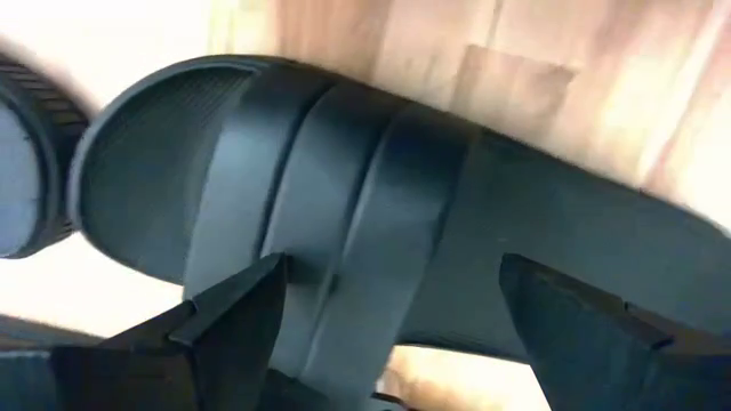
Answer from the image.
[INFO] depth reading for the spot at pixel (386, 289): 11.6 centimetres
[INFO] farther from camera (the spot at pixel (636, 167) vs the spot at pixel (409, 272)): The spot at pixel (636, 167)
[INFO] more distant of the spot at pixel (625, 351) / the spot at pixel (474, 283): The spot at pixel (474, 283)
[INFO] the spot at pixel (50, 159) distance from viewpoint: 14.4 centimetres
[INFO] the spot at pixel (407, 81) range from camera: 15.4 centimetres
